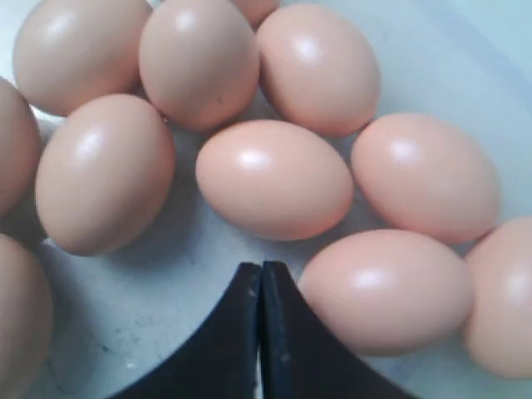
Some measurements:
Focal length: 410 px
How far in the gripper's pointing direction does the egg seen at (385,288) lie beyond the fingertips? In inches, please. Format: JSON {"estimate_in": 0.2}
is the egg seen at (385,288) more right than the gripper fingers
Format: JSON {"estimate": true}
